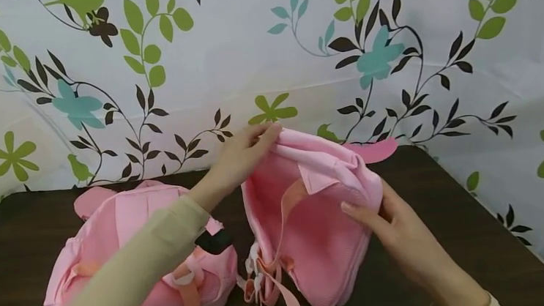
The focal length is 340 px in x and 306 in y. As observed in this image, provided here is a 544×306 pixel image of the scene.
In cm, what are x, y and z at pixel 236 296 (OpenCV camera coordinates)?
(-5.7, 24.7, 53.6)

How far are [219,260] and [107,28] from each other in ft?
1.435

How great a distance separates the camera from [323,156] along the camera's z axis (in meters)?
0.415

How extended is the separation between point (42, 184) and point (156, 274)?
52.6 cm

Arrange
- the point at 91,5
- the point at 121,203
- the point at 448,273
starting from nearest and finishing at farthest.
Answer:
the point at 448,273, the point at 91,5, the point at 121,203

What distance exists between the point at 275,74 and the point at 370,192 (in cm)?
30.1

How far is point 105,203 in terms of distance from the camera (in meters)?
0.635

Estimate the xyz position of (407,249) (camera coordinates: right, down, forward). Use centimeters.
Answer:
(13.1, 10.6, 37.8)

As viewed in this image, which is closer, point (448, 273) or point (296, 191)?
point (448, 273)

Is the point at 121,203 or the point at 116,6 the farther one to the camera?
the point at 121,203

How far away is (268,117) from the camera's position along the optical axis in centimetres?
69.5

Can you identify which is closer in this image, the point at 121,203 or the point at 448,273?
the point at 448,273

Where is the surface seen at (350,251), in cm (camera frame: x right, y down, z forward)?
(9.1, 13.2, 44.4)

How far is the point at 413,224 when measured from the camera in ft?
1.313

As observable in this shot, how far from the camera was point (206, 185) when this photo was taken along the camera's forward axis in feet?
1.336

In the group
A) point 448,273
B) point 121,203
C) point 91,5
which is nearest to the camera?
point 448,273

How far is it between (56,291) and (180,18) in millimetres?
496

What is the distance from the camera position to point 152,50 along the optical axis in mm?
501

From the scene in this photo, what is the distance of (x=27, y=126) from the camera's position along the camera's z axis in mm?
598

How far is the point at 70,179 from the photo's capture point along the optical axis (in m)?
0.711

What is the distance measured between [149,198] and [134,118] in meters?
0.185

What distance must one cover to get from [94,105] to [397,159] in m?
0.663

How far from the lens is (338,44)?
60.2cm
